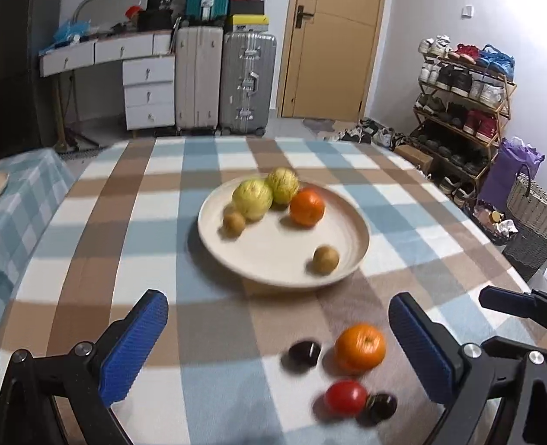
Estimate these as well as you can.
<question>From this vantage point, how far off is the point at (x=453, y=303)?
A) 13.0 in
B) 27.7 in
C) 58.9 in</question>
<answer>A</answer>
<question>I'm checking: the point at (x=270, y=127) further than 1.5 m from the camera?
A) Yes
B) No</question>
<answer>A</answer>
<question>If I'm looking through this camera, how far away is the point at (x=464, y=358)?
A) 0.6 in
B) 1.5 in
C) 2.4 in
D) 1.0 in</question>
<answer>C</answer>
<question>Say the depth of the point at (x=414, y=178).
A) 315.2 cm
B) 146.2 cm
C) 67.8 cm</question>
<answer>C</answer>
